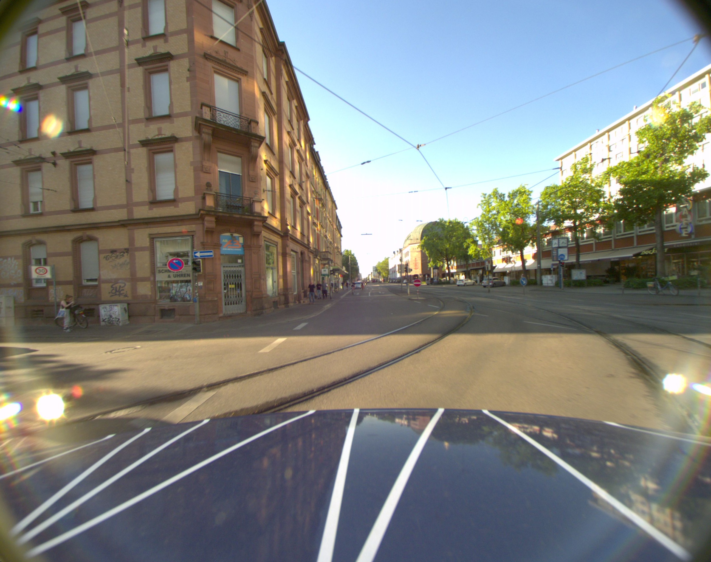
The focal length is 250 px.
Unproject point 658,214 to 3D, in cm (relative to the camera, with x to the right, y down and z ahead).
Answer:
(2469, -568, 2041)

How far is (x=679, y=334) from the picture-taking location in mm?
6681

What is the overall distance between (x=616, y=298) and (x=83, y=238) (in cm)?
3082

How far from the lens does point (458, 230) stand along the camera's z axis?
208 ft

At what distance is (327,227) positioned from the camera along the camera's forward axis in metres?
36.4

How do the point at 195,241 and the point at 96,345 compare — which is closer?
the point at 96,345

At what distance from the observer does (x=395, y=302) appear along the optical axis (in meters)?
19.8

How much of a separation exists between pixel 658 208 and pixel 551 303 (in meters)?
16.0

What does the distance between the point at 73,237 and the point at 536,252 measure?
5216 centimetres

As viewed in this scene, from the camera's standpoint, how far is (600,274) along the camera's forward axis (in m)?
32.0

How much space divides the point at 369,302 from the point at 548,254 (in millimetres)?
33196

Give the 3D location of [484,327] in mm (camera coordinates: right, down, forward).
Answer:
(4428, 1504, 8684)

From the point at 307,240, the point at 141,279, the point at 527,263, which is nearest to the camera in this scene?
the point at 141,279

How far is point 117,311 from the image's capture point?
11.5 m

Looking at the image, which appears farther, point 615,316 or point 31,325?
point 31,325

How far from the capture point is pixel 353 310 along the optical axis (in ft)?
47.0

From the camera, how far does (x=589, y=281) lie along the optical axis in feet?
87.9

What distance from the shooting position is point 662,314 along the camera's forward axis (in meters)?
9.61

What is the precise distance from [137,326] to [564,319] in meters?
18.4

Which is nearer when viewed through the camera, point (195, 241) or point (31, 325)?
point (195, 241)

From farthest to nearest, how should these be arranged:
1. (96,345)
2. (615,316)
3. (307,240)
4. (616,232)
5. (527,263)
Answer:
(527,263), (616,232), (307,240), (615,316), (96,345)

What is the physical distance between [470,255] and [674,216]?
34.7m

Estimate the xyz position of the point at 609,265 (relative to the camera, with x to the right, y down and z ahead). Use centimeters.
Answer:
(3106, -228, 3074)
